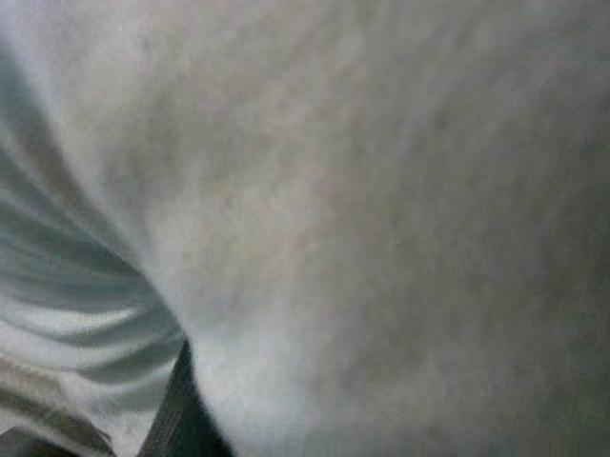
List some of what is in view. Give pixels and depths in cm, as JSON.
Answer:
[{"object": "pillow cloth", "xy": [381, 189], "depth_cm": 5.5}]

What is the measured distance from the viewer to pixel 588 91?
50mm

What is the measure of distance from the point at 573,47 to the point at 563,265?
0.029 m

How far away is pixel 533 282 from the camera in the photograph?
0.055 m

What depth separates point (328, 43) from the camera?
55mm

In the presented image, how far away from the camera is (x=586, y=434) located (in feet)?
0.177

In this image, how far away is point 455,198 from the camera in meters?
0.054

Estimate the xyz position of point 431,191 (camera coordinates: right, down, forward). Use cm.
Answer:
(1.8, -0.5, 5.4)

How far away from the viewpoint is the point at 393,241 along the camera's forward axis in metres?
0.056

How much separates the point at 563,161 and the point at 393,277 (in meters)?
0.028

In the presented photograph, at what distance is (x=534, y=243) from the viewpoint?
0.054 metres

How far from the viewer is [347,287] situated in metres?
0.056

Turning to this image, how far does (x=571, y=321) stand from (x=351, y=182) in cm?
3.6

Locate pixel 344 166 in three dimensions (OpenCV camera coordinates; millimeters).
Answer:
(5, -8, 54)
